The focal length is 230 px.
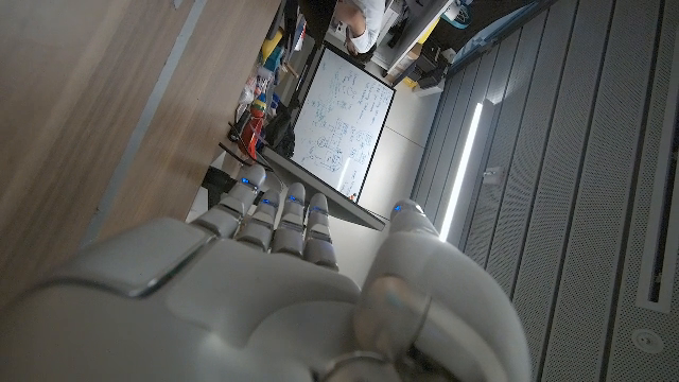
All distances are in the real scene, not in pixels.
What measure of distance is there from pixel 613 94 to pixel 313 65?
1.869 m

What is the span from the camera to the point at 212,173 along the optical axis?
1.690ft

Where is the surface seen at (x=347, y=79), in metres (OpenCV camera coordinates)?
(0.108, -0.943, 2.037)

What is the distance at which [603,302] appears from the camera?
1.003 m

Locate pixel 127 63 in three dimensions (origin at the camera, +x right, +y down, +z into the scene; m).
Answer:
(-0.161, -0.096, 0.182)

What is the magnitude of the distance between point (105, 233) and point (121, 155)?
0.079m

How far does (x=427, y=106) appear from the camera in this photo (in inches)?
99.69

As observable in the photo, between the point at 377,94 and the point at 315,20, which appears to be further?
the point at 377,94

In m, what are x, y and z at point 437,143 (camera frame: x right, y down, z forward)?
(1.058, -0.505, 2.422)

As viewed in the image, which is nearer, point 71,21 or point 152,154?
point 71,21

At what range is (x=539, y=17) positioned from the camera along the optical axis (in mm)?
1797

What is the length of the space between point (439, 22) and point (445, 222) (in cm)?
146.7

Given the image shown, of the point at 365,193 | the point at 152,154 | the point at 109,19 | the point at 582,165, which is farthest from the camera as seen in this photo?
the point at 365,193

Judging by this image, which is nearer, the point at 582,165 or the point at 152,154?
the point at 152,154

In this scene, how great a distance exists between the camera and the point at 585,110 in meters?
1.310

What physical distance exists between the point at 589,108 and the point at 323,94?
5.542 feet

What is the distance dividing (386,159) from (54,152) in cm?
244.8

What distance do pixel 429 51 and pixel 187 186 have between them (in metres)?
2.213

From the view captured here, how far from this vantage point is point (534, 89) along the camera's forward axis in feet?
5.412

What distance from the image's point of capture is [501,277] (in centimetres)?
143.4

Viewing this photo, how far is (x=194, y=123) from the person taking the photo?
1.102ft

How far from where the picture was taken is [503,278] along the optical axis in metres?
1.421

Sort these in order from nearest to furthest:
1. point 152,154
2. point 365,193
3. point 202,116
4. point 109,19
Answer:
point 109,19, point 152,154, point 202,116, point 365,193
